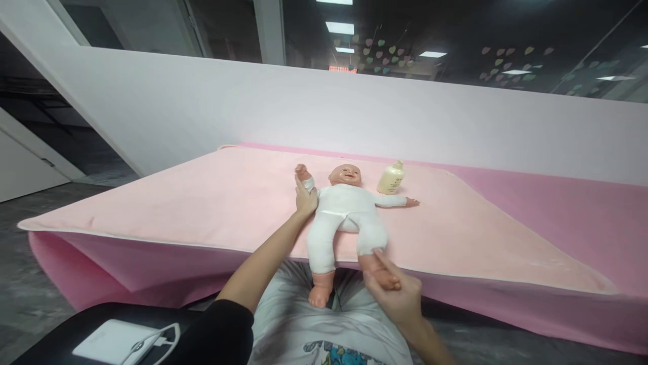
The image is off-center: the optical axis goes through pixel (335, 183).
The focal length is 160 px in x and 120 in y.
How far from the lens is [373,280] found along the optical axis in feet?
0.76

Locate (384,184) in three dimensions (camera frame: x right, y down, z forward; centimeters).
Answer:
(17.6, 0.4, 57.0)

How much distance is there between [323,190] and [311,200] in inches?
3.24

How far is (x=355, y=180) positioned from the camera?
20.33 inches

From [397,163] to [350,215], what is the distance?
28.4 centimetres

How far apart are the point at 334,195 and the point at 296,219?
0.15 metres

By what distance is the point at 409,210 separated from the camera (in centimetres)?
51.4

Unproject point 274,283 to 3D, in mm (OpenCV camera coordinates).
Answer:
(-183, 390, 465)

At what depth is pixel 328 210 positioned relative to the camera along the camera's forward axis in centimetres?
40.4

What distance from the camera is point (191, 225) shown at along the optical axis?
385mm

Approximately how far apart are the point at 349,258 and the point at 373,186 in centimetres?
37.8

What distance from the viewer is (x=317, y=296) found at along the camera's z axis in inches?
11.04

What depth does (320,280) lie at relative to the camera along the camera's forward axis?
0.972ft

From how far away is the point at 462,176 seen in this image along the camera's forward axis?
976mm

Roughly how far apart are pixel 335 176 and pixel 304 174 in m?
0.12

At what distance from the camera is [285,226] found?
36.0cm

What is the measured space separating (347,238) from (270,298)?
0.30 metres

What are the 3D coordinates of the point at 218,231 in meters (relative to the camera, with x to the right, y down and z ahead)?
(-0.285, 0.152, 0.380)
